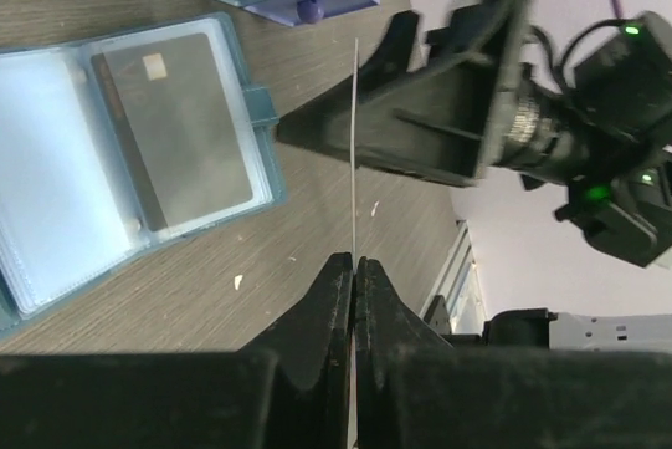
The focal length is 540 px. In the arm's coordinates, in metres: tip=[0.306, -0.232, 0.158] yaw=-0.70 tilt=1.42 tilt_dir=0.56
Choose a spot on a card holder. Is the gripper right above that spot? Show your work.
Card holder: pixel (83, 161)
Going straight down, the gripper lands at: (39, 299)
Gap right in the image ≈ 0.006 m
Gap up in the image ≈ 0.060 m
Image right, in the arm's axes = (cos(yaw), sin(yaw)) = (cos(-0.70), sin(-0.70)) = (0.765, -0.644)
Image up, in the arm's axes = (-sin(yaw), cos(yaw)) = (0.644, 0.765)
Move = gap right × image right + gap up × image up = 0.006 × (0.765, -0.644) + 0.060 × (0.644, 0.765) = (0.043, 0.042) m
Target = tip + move = (0.306, -0.232) + (0.043, 0.042) = (0.349, -0.190) m
Length of the move = √(0.043² + 0.042²) = 0.060 m
Lined up (within 0.02 m)? 0.060 ≥ 0.02, so no
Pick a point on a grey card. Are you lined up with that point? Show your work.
Grey card: pixel (179, 128)
Going straight down, the gripper lands at: (39, 299)
Gap right in the image ≈ 0.035 m
Gap up in the image ≈ 0.084 m
Image right, in the arm's axes = (cos(yaw), sin(yaw)) = (cos(-0.70), sin(-0.70)) = (0.765, -0.644)
Image up, in the arm's axes = (-sin(yaw), cos(yaw)) = (0.644, 0.765)
Move = gap right × image right + gap up × image up = 0.035 × (0.765, -0.644) + 0.084 × (0.644, 0.765) = (0.081, 0.042) m
Target = tip + move = (0.306, -0.232) + (0.081, 0.042) = (0.387, -0.190) m
Length of the move = √(0.081² + 0.042²) = 0.091 m
Lined up (within 0.02 m)? 0.091 ≥ 0.02, so no
